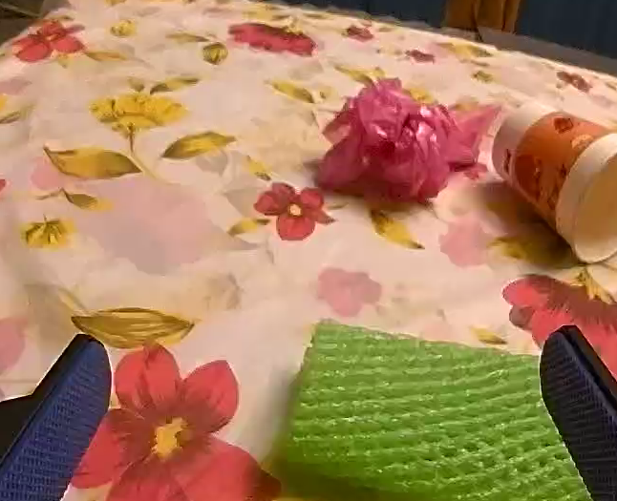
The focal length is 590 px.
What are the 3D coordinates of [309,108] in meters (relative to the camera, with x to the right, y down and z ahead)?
(0.001, -0.094, 0.379)

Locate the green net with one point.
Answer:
(429, 435)

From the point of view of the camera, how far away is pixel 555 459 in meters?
0.168

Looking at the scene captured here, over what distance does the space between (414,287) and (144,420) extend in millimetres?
130

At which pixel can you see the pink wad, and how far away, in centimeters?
(390, 148), 28.4 centimeters

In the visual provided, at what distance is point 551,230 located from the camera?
0.304 m

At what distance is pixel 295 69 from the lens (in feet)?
1.397

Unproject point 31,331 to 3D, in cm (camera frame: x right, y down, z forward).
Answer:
(-10.7, 3.4, 20.7)

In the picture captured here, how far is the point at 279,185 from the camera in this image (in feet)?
0.996

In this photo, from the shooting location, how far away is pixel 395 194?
0.302m

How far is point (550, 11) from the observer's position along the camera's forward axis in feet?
8.824

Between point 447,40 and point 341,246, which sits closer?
point 341,246

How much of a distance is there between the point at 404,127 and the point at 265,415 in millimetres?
161

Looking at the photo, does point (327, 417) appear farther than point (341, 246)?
No

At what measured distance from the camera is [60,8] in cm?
48.1

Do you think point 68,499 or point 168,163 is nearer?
point 68,499

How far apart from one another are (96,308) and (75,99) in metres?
0.188

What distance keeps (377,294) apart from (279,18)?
359 millimetres

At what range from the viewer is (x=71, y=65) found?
0.387m
